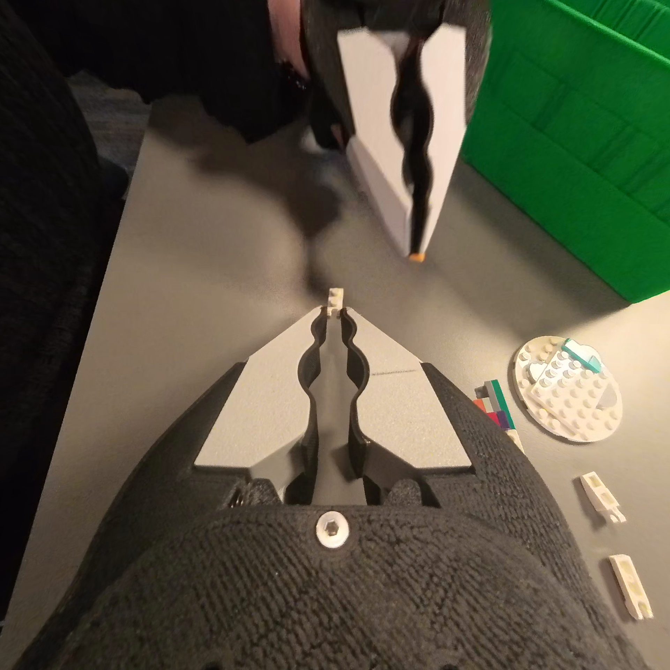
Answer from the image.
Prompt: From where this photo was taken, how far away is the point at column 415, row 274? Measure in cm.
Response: The camera is 19.8 cm from the point at column 415, row 274.

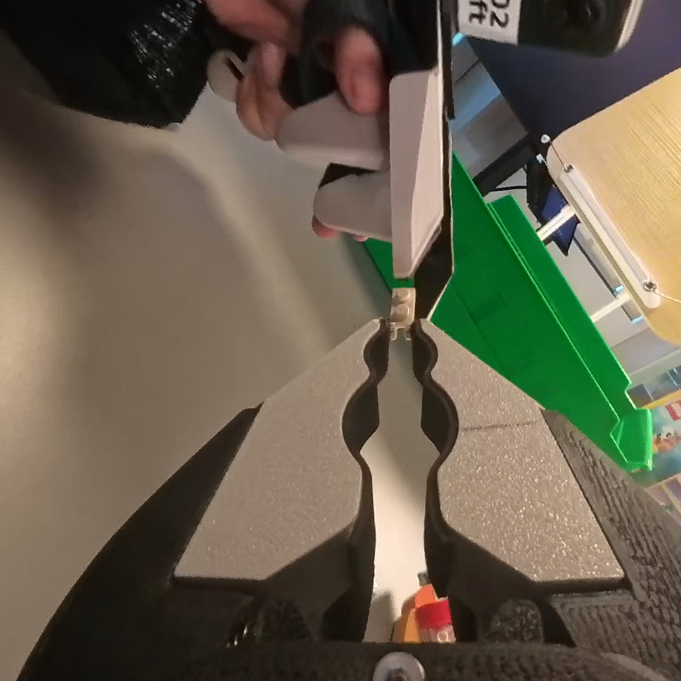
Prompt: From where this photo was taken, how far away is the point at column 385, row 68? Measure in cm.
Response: The camera is 16.0 cm from the point at column 385, row 68.

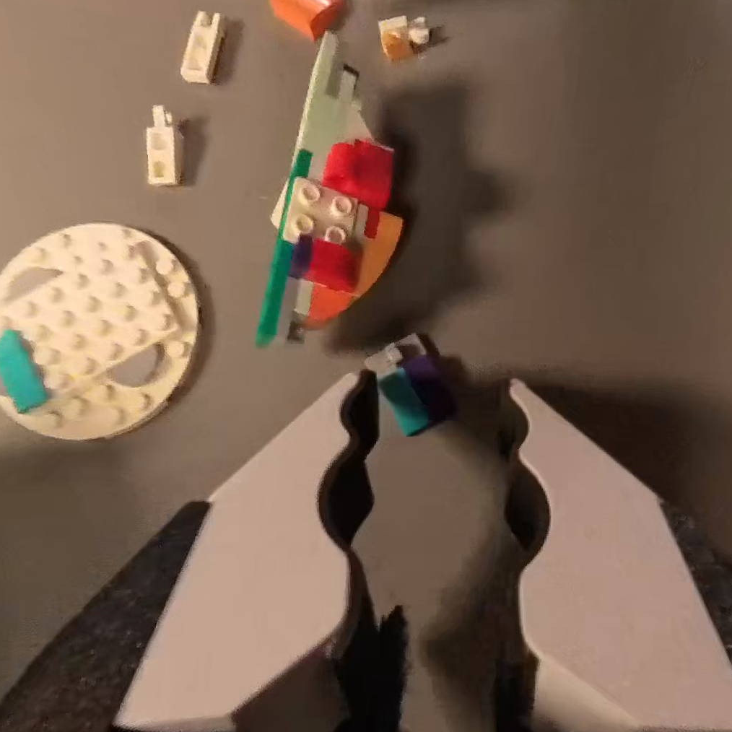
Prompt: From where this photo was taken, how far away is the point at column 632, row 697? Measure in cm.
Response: The camera is 5.8 cm from the point at column 632, row 697.

